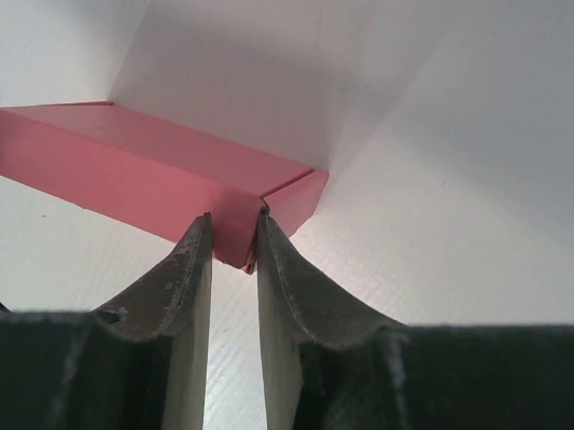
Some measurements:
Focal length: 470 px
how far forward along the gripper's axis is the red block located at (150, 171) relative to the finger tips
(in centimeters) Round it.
2 cm

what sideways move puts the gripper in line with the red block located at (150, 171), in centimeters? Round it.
left: 3 cm

